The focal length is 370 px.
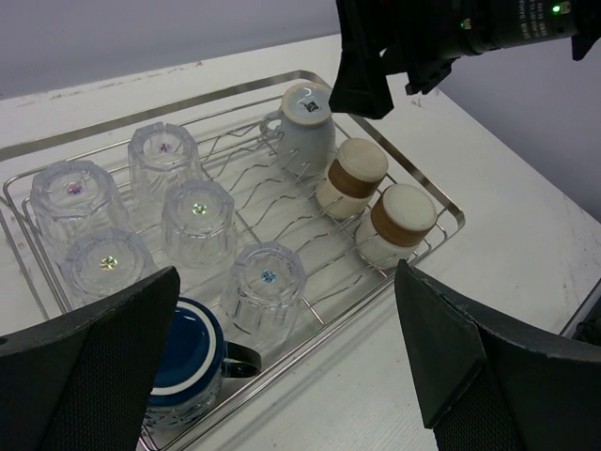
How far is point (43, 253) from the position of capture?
1.286 ft

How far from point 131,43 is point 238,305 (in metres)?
0.514

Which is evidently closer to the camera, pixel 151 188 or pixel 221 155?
pixel 151 188

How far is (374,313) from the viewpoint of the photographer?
1.474 feet

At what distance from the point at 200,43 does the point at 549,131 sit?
0.692 m

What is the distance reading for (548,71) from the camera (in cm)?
67.7

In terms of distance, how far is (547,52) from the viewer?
667 millimetres

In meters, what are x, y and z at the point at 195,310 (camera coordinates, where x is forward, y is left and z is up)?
(0.286, 0.087, -0.064)

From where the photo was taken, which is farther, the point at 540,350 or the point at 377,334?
the point at 377,334

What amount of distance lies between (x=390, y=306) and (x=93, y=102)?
1.679 feet

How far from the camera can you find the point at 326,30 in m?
0.852

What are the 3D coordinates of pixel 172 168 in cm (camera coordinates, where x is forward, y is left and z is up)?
(36.0, 13.2, 5.9)

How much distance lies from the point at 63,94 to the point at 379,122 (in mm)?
512

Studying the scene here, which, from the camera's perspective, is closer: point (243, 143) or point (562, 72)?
point (243, 143)

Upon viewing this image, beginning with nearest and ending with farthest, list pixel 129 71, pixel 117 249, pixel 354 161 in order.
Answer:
pixel 117 249
pixel 354 161
pixel 129 71

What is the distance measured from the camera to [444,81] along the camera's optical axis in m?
0.834

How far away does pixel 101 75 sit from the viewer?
1.963 ft

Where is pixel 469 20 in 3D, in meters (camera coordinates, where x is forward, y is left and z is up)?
(0.254, -0.114, 0.146)

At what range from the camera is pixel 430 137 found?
689 millimetres

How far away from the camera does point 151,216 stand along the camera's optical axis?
0.422 metres

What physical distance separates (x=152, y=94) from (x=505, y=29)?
505 mm

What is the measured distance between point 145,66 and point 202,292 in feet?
1.480

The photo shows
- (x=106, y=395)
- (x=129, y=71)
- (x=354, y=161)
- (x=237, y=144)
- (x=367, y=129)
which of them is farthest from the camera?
(x=129, y=71)
